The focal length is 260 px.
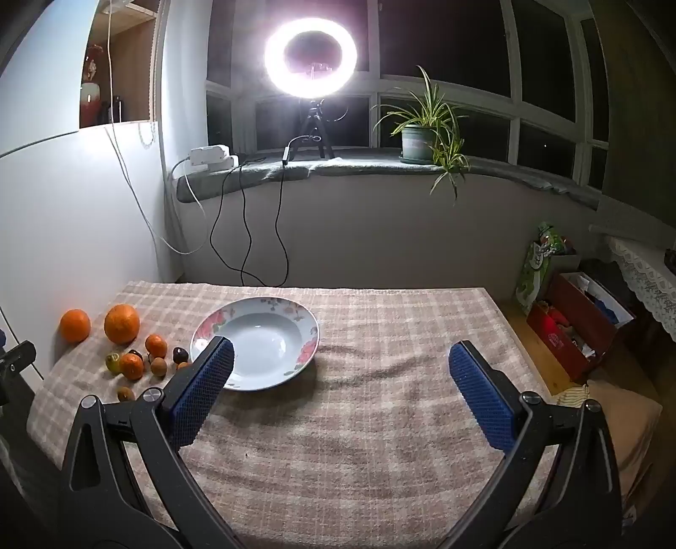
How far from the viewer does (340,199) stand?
67.3cm

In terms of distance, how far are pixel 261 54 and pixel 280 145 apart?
1.929 feet

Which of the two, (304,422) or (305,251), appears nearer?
(304,422)

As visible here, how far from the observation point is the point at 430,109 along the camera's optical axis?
24.35 inches

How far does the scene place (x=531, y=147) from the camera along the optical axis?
3.947ft

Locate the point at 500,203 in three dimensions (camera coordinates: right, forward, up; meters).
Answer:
(0.485, 0.659, 0.192)

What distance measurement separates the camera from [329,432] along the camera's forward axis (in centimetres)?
23.1

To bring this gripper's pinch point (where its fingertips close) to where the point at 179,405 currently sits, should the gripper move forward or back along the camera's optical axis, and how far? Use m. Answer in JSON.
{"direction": "back", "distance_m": 0.068}

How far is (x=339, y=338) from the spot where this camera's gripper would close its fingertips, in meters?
0.245

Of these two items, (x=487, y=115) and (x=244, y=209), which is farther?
(x=487, y=115)

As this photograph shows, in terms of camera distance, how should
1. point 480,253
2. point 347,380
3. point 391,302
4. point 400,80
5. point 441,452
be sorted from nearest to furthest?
1. point 441,452
2. point 347,380
3. point 391,302
4. point 480,253
5. point 400,80

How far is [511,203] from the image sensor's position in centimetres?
65.7

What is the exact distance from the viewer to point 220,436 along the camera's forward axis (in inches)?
8.41

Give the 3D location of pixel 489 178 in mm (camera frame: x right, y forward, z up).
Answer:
(429, 628, 254)

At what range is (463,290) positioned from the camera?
469 millimetres

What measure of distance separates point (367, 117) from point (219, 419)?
1.432m

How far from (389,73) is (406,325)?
1351mm

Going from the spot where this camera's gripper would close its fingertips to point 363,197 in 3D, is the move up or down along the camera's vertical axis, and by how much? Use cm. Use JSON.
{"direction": "up", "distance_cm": 22.1}

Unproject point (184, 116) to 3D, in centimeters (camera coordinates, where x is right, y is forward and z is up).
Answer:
(-53.7, 67.5, 52.1)

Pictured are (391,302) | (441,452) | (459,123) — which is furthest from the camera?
(459,123)

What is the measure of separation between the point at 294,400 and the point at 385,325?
0.183 meters

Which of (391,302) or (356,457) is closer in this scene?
(356,457)

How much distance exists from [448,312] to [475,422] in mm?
210

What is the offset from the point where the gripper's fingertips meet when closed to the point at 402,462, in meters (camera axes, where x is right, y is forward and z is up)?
(0.061, 0.067, -0.155)

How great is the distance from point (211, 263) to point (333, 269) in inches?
15.39

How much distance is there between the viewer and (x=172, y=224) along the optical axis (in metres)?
0.708

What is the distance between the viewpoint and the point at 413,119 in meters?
0.610
